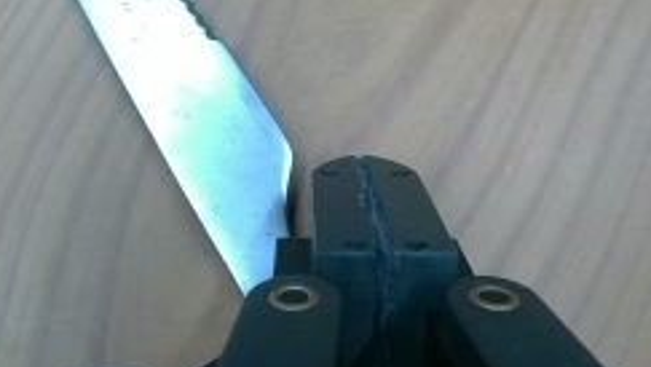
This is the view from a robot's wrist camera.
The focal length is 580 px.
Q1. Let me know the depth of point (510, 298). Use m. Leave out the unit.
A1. 0.076

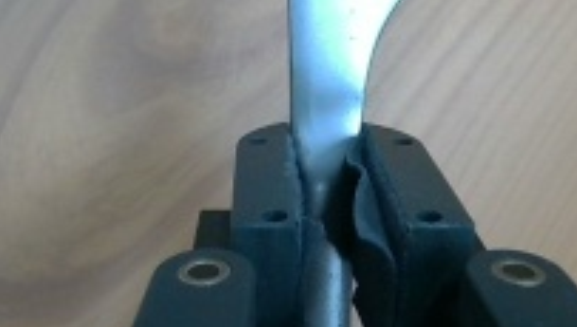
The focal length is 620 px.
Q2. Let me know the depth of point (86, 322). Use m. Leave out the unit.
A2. 0.127

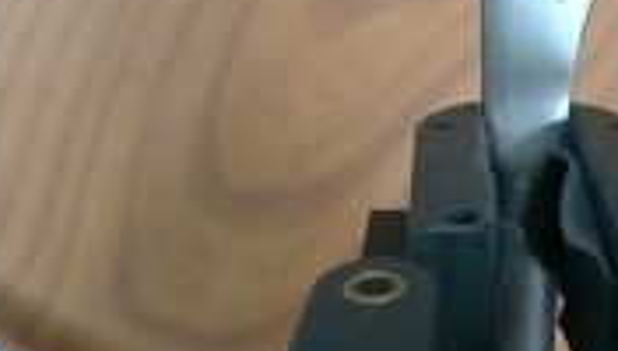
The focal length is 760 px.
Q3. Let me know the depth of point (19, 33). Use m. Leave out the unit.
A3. 0.169

